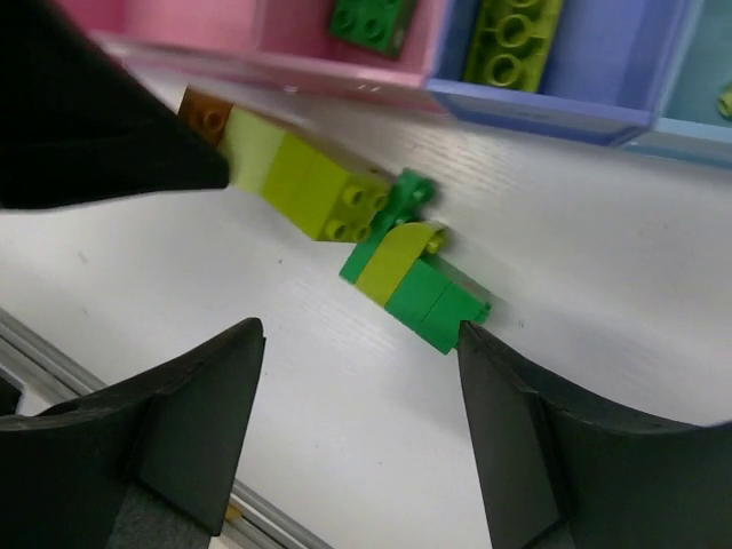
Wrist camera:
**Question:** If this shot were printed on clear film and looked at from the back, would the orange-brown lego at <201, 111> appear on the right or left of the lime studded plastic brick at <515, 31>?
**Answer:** right

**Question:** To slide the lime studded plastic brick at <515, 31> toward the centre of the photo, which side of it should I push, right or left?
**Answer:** right

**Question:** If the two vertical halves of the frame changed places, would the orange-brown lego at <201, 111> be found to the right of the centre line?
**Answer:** yes

